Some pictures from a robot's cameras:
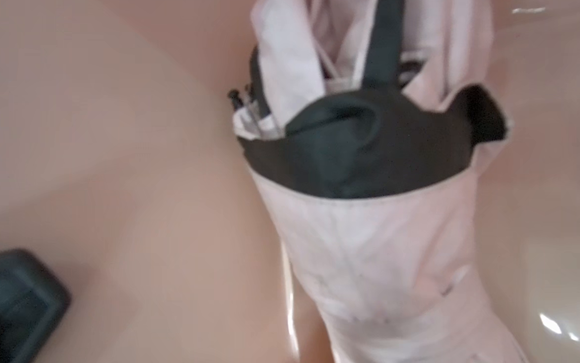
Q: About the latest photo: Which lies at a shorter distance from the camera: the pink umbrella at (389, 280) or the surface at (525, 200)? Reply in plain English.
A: the pink umbrella at (389, 280)
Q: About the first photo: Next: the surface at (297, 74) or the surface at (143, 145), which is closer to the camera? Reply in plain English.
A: The surface at (297, 74) is in front.
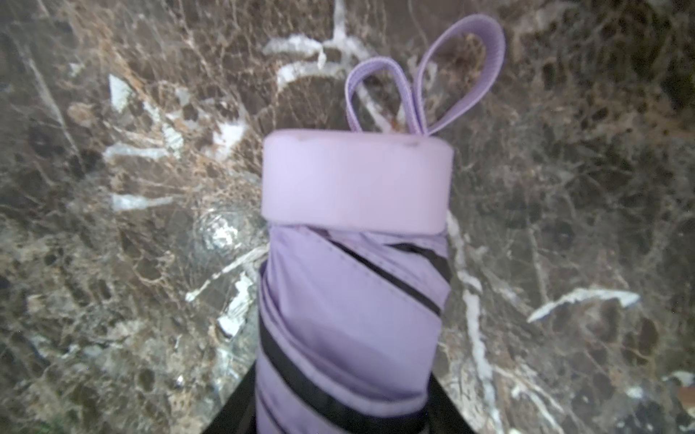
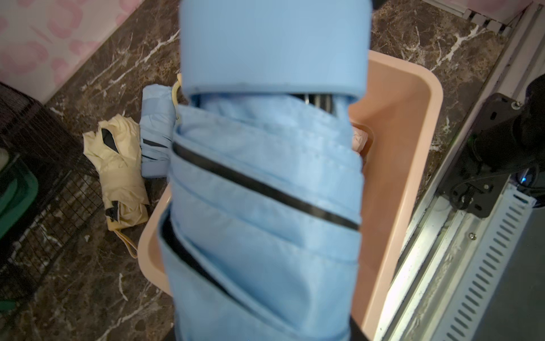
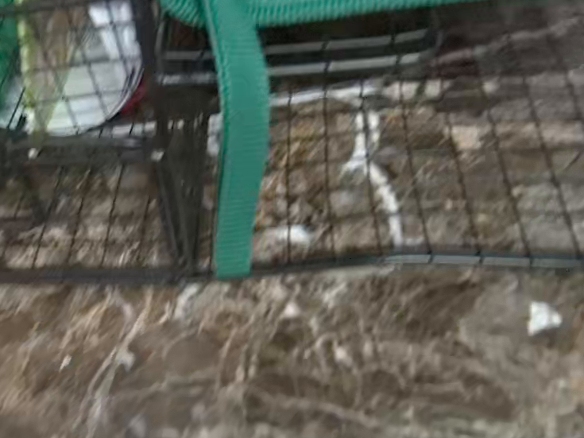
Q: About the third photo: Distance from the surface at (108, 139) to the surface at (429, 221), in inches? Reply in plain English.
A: I'd say 20.4 inches.
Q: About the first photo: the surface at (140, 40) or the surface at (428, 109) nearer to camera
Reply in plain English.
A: I'd say the surface at (428, 109).
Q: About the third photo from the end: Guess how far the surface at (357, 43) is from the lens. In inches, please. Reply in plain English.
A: The surface at (357, 43) sits about 3.2 inches away.
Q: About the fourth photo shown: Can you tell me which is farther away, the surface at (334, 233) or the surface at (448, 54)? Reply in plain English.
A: The surface at (448, 54), it's more distant.
